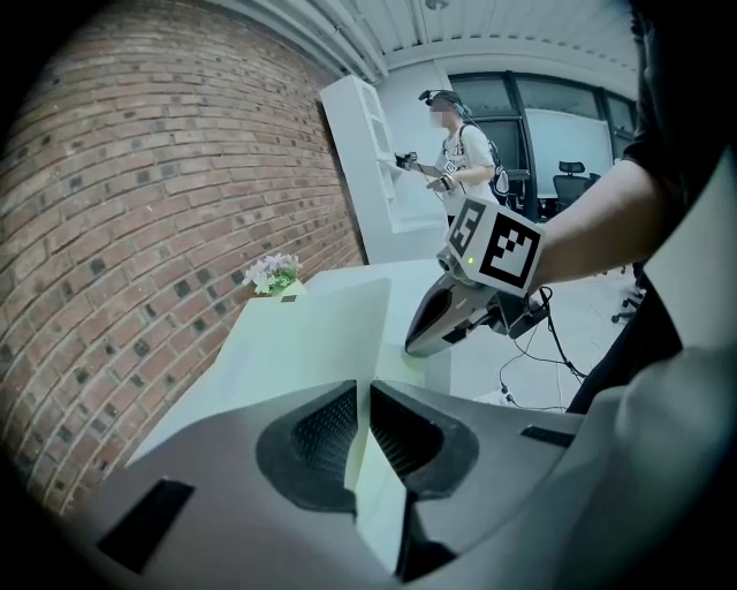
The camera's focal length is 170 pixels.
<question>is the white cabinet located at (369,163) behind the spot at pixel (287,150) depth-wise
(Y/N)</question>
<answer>Y</answer>
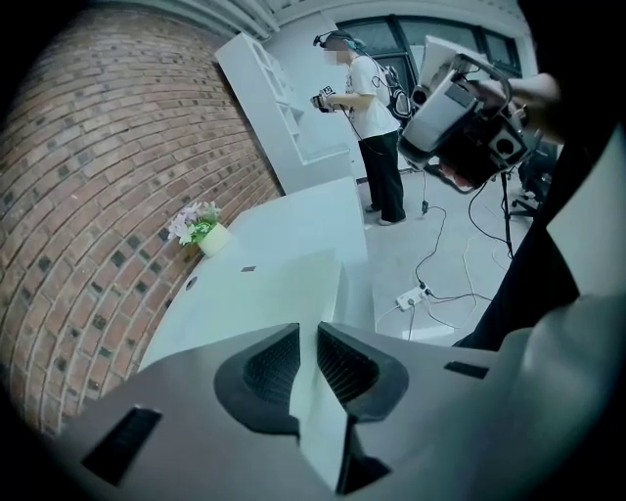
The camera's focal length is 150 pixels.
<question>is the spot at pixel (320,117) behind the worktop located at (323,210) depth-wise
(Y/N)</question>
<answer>Y</answer>
